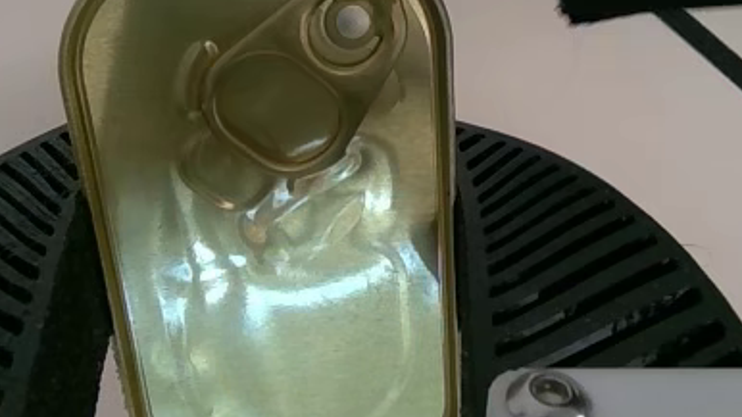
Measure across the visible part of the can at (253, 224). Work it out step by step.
Actual size ≈ 5.1 cm
Edges: (99, 242), (450, 203)
Size in pixels = √((450 − 99)² + (242 − 203)²) = 353 px
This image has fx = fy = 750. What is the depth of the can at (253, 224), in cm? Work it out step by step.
Depth = focal length × actual size ÷ size in pixels = 750 × 5.1 ÷ 353 = 10.8 cm
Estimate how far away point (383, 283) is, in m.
0.112
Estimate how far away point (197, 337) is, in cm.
11.1
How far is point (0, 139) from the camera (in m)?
0.304
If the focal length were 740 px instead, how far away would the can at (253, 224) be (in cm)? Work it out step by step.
Depth = focal length × actual size ÷ size in pixels = 740 × 5.1 ÷ 353 = 10.7 cm
